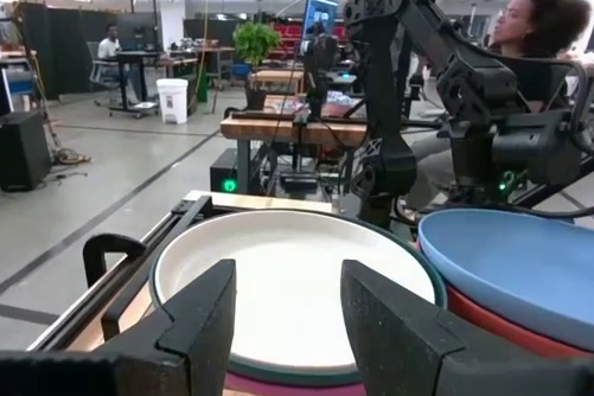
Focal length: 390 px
Which direction, left or right, would you tug the red plate seen at 542,342 to get it farther from the middle of the image?
=> right
After the wrist spins the camera 360 degrees about its viewing axis, where does the red plate seen at 542,342 appear, right or left?
=> right
